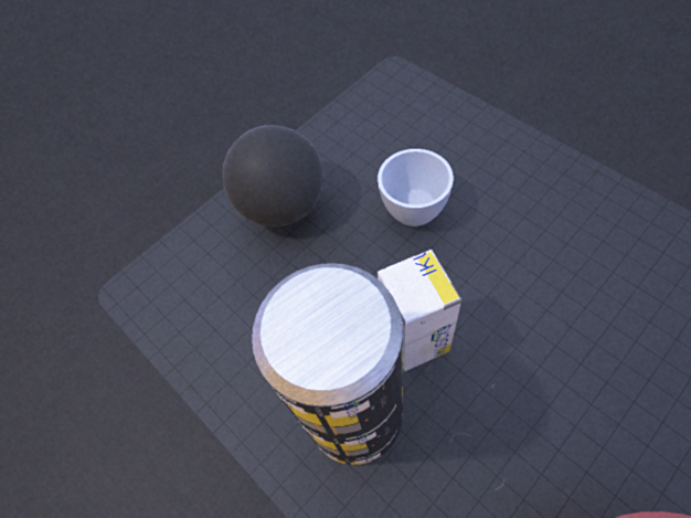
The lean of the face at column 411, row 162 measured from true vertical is 8°.
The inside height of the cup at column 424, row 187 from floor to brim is 3.1 centimeters.
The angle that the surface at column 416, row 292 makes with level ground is 0°.
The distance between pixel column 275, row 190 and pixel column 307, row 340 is 15.7 centimeters.
